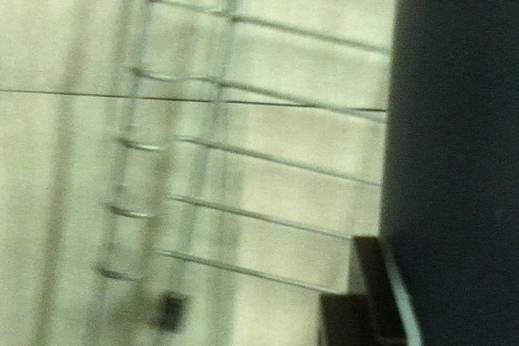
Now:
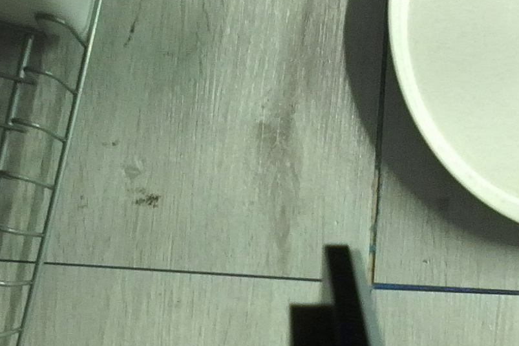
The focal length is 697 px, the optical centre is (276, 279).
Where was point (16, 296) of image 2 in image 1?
hidden
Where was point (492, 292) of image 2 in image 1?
out of view
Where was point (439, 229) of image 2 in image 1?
out of view
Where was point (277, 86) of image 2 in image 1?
out of view
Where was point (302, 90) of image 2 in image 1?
out of view
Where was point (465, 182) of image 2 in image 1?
out of view
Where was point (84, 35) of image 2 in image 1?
out of view
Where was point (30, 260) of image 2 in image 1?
hidden
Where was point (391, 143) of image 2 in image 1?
out of view
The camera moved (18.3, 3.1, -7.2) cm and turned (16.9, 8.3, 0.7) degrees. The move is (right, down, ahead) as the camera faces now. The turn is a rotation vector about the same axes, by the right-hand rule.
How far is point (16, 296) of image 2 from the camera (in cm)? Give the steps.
In image 1: hidden, so can't triangulate
Estimated depth ≈ 39.3 cm
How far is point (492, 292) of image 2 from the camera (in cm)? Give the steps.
In image 1: out of view, so can't triangulate
Estimated depth ≈ 42.2 cm
